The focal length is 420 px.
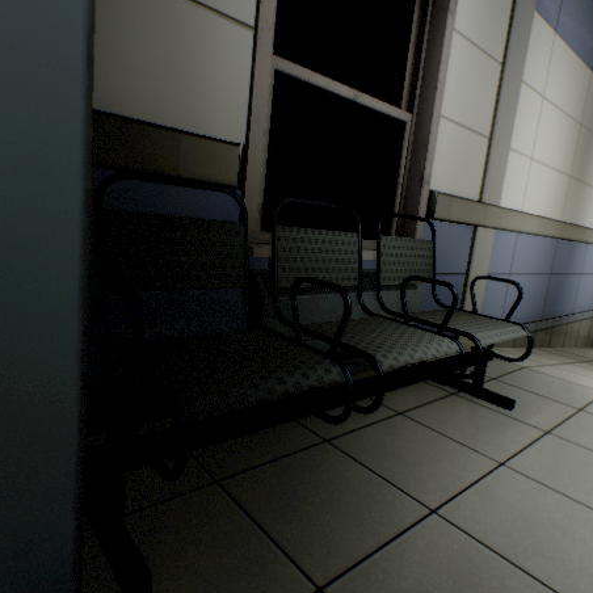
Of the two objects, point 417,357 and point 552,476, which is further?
point 552,476

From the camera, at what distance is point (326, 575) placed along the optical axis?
107 centimetres

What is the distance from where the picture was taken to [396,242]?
7.31ft

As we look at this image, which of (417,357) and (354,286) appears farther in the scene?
(354,286)

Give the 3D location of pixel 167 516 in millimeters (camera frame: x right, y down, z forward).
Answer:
(-366, 627, 1223)

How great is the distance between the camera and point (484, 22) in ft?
8.77

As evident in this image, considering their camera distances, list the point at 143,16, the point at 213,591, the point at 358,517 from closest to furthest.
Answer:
the point at 213,591 < the point at 358,517 < the point at 143,16

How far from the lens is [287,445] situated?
1657 millimetres

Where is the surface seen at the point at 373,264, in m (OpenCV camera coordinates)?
(0.46, -0.19, 2.45)

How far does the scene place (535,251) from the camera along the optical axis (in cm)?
395

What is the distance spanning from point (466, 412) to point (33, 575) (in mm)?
1921

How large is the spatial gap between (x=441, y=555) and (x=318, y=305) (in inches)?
45.3

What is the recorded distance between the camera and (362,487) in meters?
1.43

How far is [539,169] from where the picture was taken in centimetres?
365

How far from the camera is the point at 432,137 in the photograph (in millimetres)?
2528

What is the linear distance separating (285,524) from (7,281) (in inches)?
39.4

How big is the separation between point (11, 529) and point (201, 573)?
525 millimetres

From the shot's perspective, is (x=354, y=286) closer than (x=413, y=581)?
No

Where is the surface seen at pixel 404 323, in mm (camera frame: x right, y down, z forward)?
(486, 118, 1849)

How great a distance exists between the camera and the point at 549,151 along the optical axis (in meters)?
3.70

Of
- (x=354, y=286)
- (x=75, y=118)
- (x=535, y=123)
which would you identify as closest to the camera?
(x=75, y=118)

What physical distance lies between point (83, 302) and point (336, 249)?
4.44 feet

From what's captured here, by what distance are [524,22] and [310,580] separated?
363 cm
